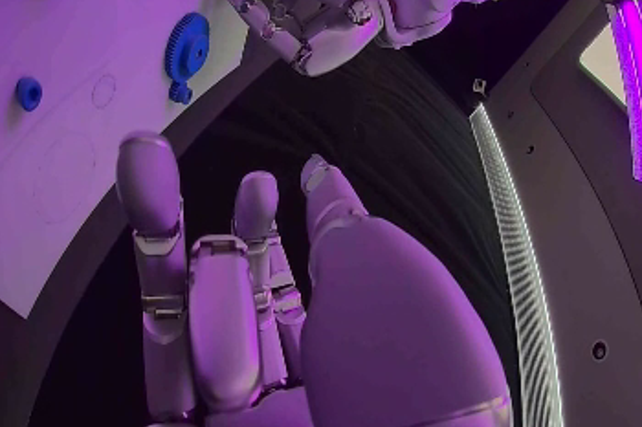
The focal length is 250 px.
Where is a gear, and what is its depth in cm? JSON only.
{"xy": [186, 41], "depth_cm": 18.3}
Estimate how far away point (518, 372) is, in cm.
113.8
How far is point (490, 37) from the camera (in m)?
1.89
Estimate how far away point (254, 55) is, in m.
0.41
